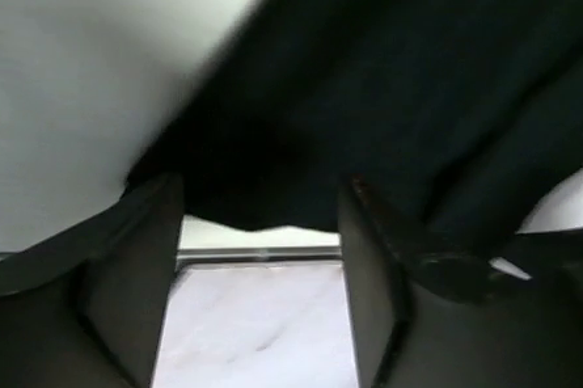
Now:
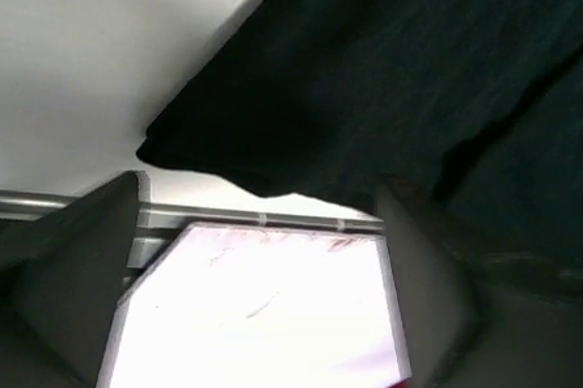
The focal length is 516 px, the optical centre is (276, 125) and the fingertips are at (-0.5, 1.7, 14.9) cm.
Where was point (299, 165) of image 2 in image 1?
[291, 195]
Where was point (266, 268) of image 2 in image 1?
[271, 301]
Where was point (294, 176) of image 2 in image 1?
[287, 207]
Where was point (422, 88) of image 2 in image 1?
[409, 111]
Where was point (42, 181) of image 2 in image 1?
[31, 239]
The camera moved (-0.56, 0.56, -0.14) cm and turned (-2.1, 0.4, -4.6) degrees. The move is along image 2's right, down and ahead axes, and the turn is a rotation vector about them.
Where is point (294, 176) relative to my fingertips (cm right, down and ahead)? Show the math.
Match in image 1: (287, 207)
Lens distortion: small
Without the rotation = (287, 207) rotated by (2.1, -0.4, 4.6) degrees = (278, 188)
Parallax in x = 278 - 294 = -16 px
Pixels from centre = 278 - 276 = 2 px
Depth = (focal length · move right - pixels from centre · move ahead) / parallax = (516 · (-0.56) - 2 · (-0.14)) / (-16) = (-288.96 - (-0.28)) / (-16) = -288.68 / (-16) = 18.0 cm
Right of the camera = (x - centre x) · depth / focal length = (294 - 276) · 18.0 / 516 = 0.6 cm
Down from the camera = (y - centre y) · depth / focal length = (176 - 125) · 18.0 / 516 = 1.8 cm
Offset = (right, down, depth) - fingertips = (0.6, 1.8, 18.0) - (-0.5, 1.7, 14.9) = (1.1, 0.1, 3.1) cm
Would closing now pinch that exact spot? no
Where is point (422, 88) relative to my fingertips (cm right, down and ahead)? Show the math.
Match in image 1: (409, 111)
Lens distortion: small
Without the rotation = (409, 111) rotated by (2.1, -0.4, 4.6) degrees = (407, 103)
Parallax in x = 407 - 422 = -15 px
Pixels from centre = 407 - 276 = 131 px
Depth = (focal length · move right - pixels from centre · move ahead) / parallax = (516 · (-0.56) - 131 · (-0.14)) / (-15) = (-288.96 - (-18.34)) / (-15) = -270.62 / (-15) = 18.0 cm
Right of the camera = (x - centre x) · depth / focal length = (422 - 276) · 18.0 / 516 = 5.1 cm
Down from the camera = (y - centre y) · depth / focal length = (88 - 125) · 18.0 / 516 = -1.3 cm
Offset = (right, down, depth) - fingertips = (5.1, -1.3, 18.0) - (-0.5, 1.7, 14.9) = (5.6, -3.0, 3.1) cm
Would closing now pinch that exact spot? no
